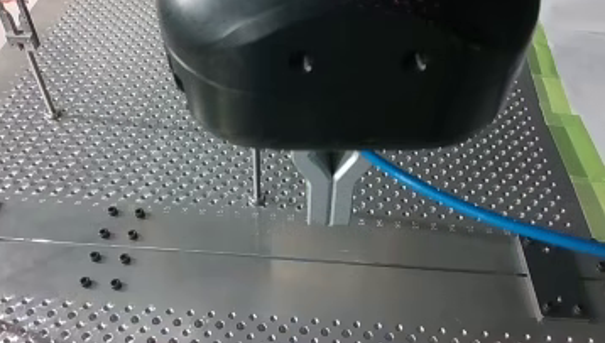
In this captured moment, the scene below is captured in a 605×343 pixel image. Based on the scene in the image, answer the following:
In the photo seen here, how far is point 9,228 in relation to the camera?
21.48 inches

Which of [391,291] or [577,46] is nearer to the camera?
[391,291]

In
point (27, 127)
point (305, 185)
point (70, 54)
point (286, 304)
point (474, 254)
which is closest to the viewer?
point (286, 304)

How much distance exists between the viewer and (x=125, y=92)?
0.714 m

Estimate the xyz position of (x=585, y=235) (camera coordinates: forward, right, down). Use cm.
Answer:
(58.2, 31.4, 7.2)

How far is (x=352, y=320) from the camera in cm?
49.4

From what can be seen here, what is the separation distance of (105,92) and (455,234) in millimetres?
498

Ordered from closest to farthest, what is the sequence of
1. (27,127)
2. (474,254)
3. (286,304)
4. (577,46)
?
(286,304)
(474,254)
(27,127)
(577,46)

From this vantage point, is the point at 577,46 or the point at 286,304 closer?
the point at 286,304

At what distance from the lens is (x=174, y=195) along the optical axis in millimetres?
590

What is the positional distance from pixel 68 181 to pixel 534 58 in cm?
70.0

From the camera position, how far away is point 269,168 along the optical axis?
0.628 m

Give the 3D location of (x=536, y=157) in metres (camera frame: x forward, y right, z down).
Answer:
(0.663, 0.296, -0.017)

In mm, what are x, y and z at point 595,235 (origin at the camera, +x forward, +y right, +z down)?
(582, 326, 72)

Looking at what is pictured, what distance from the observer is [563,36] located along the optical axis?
0.874m

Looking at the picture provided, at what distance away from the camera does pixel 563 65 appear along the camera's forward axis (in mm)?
814

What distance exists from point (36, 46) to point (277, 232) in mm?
353

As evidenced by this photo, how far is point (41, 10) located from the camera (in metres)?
0.845

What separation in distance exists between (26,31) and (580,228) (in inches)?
26.02

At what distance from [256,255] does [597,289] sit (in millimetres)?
350

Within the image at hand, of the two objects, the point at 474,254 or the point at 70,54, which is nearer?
the point at 474,254

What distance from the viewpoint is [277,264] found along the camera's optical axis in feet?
1.748

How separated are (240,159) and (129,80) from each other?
22.9cm
